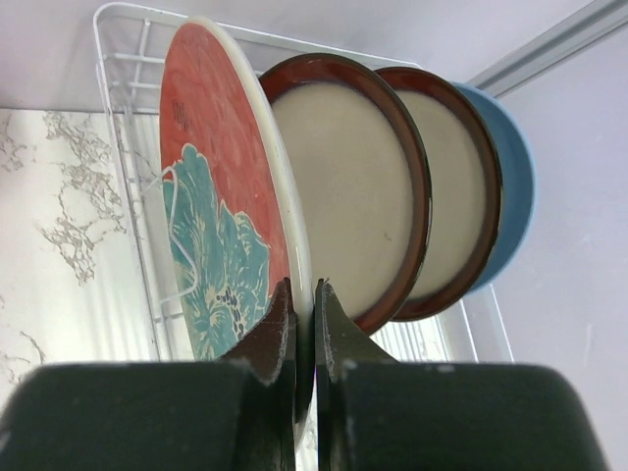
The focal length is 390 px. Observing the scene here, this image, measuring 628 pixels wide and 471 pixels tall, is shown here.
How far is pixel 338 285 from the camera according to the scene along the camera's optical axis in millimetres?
262

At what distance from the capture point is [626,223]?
14.63 inches

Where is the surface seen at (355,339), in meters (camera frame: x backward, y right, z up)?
(-0.089, 0.010, -0.024)

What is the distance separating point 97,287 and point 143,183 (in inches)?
3.71

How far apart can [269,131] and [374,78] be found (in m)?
0.12

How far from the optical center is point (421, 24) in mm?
319

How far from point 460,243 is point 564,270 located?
231 millimetres

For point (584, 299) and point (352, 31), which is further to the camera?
point (584, 299)

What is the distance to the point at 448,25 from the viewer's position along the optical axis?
1.080 feet

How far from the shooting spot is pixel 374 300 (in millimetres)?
240

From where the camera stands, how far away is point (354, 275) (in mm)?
251

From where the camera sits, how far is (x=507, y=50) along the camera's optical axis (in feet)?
1.33

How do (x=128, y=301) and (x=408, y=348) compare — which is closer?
(x=128, y=301)

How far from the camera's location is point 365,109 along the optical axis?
0.774 feet

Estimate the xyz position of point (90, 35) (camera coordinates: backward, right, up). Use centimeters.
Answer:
(-23.8, -13.9, 12.6)

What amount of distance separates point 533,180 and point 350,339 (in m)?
0.25

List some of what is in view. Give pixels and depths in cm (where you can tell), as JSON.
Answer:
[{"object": "red patterned plate", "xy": [212, 186], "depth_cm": 22.8}, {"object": "white wire dish rack", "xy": [123, 59]}, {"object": "light blue plate", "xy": [515, 186], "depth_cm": 28.7}]

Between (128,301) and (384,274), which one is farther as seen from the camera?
(128,301)
